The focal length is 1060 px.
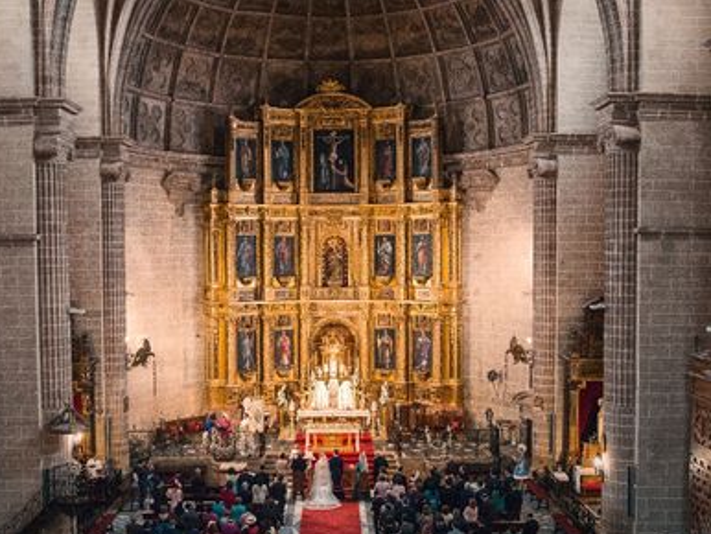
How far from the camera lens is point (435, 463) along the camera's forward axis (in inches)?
1273

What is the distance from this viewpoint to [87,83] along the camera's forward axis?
96.4 feet

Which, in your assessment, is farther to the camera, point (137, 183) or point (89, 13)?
point (137, 183)

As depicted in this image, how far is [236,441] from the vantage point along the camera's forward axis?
112 ft

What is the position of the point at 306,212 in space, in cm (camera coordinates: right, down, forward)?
(-174, -193, 3759)

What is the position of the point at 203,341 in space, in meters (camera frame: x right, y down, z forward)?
(-5.40, 2.65, 37.39)

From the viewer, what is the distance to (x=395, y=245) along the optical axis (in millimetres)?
37732

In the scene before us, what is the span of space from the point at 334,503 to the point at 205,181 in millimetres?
14170

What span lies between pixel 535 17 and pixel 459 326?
1164 cm

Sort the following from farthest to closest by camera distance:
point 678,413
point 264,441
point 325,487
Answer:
point 264,441
point 325,487
point 678,413

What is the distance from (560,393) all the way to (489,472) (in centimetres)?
327

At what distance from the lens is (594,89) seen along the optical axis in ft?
98.8

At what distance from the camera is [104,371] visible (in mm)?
29088

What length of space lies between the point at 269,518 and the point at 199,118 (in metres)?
17.9

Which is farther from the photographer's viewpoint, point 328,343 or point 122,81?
point 328,343

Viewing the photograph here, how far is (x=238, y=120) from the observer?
36891 mm

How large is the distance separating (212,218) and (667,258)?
19.0 metres

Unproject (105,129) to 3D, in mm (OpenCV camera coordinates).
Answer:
(-7006, -3849, 29596)

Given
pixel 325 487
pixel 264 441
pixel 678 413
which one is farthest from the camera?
pixel 264 441

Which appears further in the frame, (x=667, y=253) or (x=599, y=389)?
(x=599, y=389)

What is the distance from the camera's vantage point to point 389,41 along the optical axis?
37748mm

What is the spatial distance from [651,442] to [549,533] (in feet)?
17.2

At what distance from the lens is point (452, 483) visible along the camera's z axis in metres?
25.9
